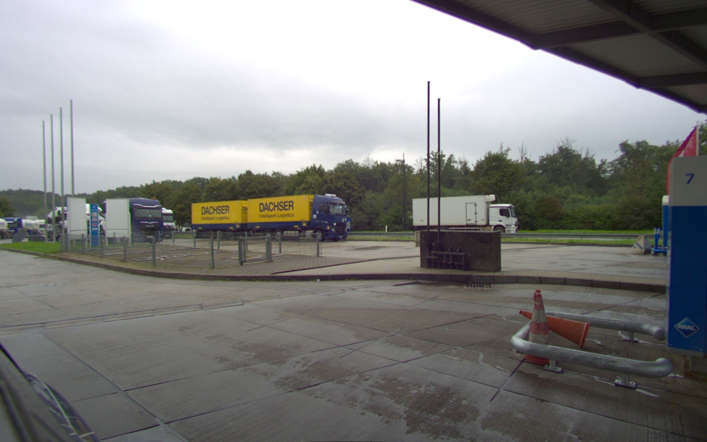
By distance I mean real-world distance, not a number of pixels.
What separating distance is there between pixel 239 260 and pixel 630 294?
11.3m

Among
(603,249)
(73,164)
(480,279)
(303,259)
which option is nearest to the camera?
(480,279)

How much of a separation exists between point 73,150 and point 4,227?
50.7 meters

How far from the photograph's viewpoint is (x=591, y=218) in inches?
1517

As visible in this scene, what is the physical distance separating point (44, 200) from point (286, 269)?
29899mm

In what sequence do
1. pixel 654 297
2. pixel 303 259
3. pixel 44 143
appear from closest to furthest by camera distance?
1. pixel 654 297
2. pixel 303 259
3. pixel 44 143

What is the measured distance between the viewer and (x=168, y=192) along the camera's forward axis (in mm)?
76708

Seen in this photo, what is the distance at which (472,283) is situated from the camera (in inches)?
358

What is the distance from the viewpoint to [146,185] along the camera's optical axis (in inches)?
2981

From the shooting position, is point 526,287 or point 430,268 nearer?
point 526,287

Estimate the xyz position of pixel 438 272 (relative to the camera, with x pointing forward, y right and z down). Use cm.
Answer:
(988, 242, 138)

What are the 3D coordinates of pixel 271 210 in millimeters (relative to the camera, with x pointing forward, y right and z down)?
(34131, -7151, -829)

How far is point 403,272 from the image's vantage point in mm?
9853

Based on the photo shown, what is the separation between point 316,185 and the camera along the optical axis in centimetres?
5377

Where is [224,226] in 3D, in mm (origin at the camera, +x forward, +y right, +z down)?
(37659, -12703, 663)

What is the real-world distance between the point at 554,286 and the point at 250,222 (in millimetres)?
30839

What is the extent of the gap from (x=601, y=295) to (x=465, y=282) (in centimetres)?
285

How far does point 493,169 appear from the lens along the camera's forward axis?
43.5m

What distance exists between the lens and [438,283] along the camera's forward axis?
30.4 feet

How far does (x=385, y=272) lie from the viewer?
33.1 feet

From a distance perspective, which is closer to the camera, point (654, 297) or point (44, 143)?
point (654, 297)

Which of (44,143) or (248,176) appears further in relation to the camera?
(248,176)

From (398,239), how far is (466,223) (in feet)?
31.9
